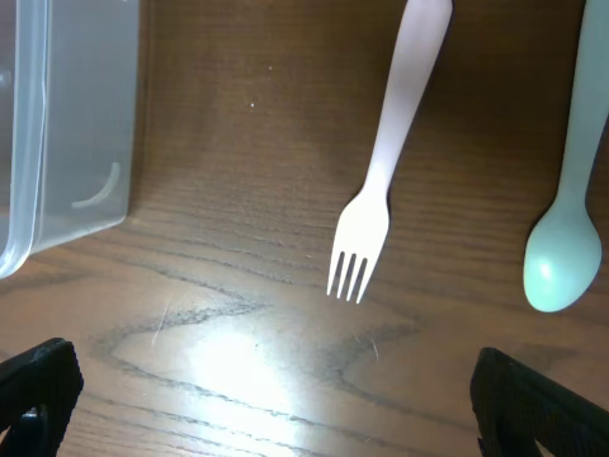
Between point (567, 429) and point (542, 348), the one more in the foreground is point (567, 429).
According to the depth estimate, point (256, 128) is 0.221 m from the camera.
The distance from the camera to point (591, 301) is 0.218 m.
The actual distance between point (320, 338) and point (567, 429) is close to 0.169 m.
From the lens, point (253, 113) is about 0.220 m away.
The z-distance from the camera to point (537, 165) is 0.213 m.
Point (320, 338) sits 0.231 m from the camera.
